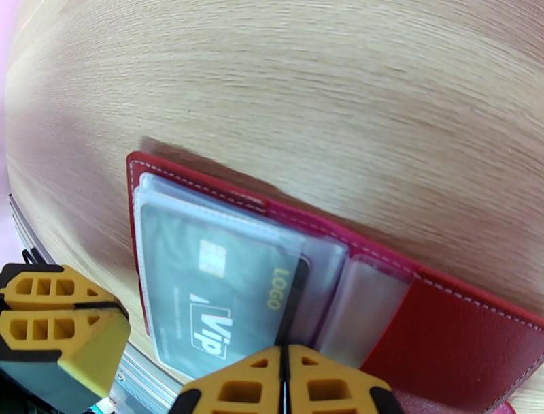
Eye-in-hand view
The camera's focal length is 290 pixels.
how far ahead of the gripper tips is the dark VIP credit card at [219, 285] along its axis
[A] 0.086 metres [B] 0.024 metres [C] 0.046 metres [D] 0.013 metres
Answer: [D]
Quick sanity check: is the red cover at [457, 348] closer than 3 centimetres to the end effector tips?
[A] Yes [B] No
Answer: [B]
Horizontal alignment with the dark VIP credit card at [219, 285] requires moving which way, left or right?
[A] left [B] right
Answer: [A]
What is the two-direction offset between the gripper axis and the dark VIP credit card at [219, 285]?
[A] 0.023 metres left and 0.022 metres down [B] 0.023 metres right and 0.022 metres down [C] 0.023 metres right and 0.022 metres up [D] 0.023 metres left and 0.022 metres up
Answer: [D]
